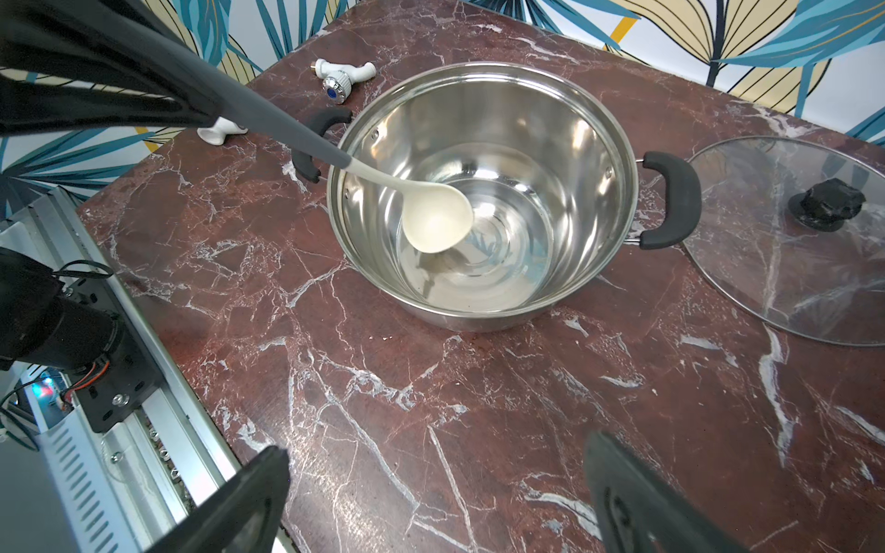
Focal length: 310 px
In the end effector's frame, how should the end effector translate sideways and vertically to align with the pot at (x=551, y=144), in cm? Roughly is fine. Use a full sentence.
Aligning the claw with the pot at (x=551, y=144) in gripper coordinates takes 12 cm to the right and 5 cm up.
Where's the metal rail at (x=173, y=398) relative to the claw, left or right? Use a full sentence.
The metal rail at (x=173, y=398) is positioned to the gripper's left.
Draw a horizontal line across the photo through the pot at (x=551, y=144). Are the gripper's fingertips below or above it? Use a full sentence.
In the photo, the gripper's fingertips are below the pot at (x=551, y=144).
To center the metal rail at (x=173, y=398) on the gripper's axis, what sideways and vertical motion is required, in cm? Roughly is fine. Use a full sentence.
The in-plane displacement from the gripper axis to the metal rail at (x=173, y=398) amounts to 28 cm to the left and 17 cm down.
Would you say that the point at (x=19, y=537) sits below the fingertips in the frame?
Yes.
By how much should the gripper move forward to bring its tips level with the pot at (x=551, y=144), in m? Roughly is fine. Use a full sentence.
The approach-axis offset between the TCP and the pot at (x=551, y=144) is 0.28 m.
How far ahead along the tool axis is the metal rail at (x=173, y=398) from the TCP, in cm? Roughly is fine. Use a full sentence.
The metal rail at (x=173, y=398) lies ahead of the gripper tips, along the gripper axis, by 17 cm.
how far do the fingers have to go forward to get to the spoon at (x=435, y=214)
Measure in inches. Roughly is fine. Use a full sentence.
Along the tool axis, the spoon at (x=435, y=214) sits beyond the tool tip by 10 in.
